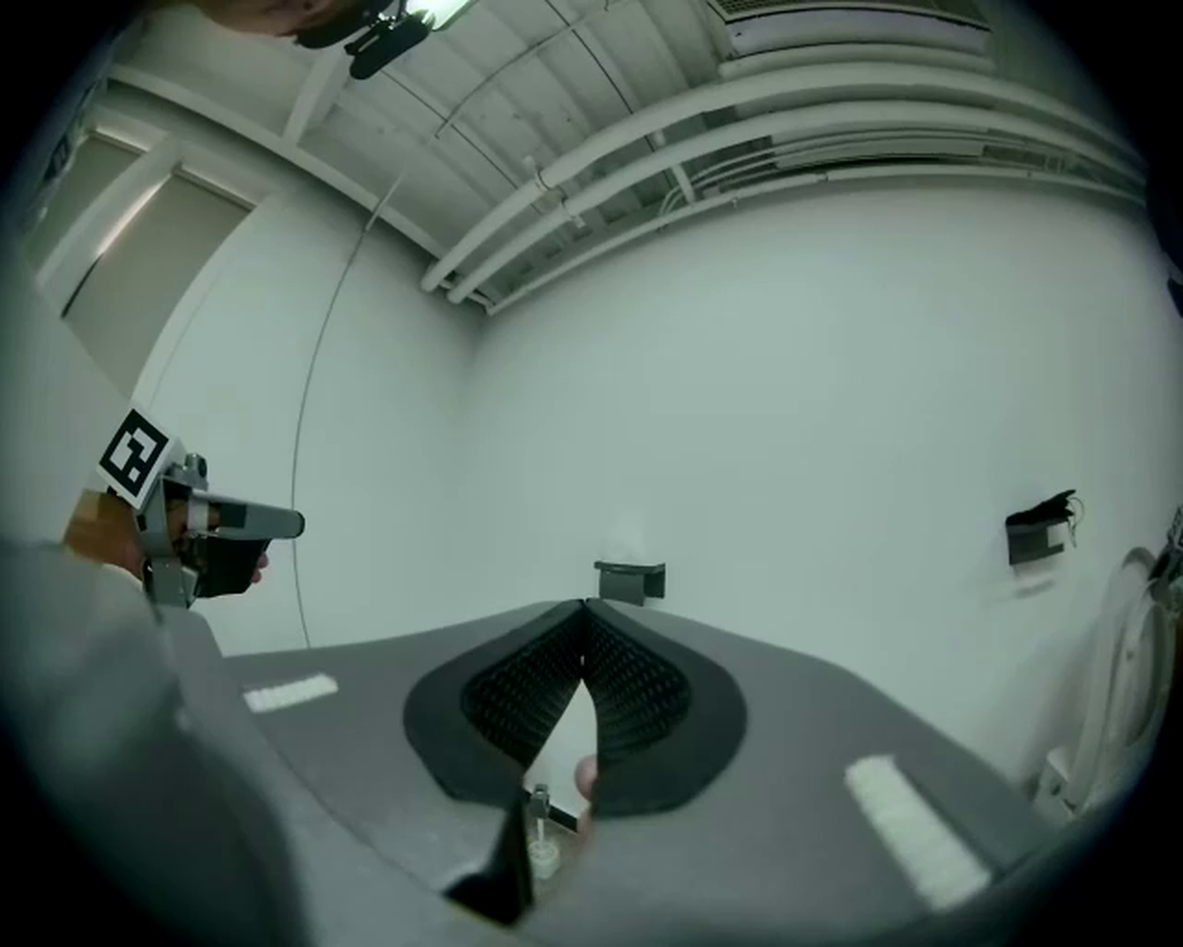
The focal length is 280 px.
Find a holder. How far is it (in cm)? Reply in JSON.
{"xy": [629, 579], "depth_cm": 89.0}
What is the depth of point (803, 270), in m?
0.789
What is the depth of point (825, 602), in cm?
59.5
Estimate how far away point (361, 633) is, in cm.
123.9
